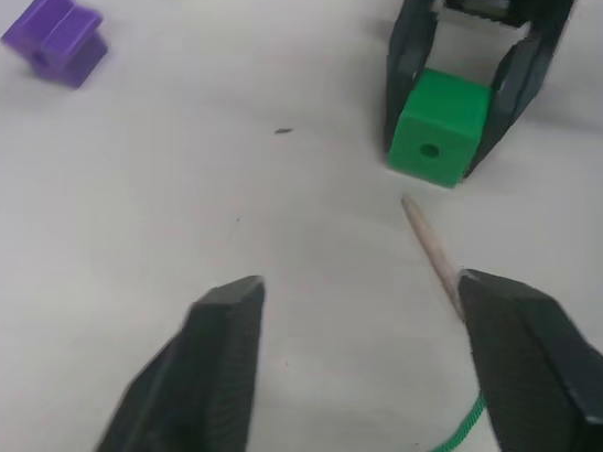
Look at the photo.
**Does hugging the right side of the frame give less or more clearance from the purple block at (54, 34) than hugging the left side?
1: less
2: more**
2

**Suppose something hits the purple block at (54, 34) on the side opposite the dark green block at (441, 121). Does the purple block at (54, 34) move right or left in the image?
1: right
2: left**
1

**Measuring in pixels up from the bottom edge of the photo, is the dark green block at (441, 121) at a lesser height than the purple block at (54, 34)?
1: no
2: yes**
2

